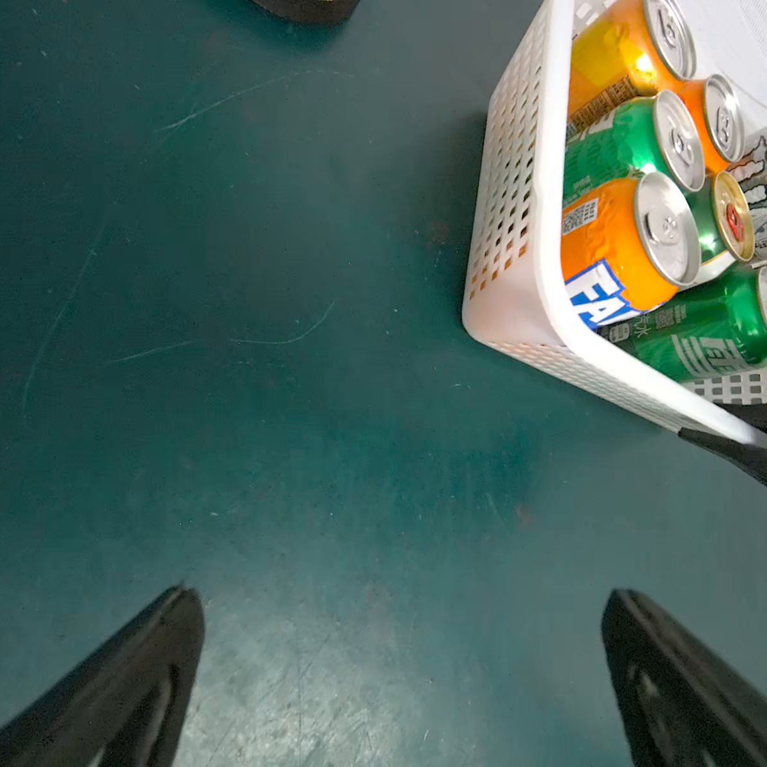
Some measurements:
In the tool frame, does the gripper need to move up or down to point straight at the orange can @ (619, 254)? The gripper should go up.
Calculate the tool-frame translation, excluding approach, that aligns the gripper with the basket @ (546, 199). Shift 6.5cm to the right and 6.5cm up.
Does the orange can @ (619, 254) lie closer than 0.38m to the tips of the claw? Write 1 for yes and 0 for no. 1
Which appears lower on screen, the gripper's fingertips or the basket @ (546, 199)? In the camera image, the gripper's fingertips appear lower than the basket @ (546, 199).
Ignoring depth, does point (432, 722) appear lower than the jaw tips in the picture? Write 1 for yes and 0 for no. 1.
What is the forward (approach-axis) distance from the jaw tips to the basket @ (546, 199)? 14.5cm or so.
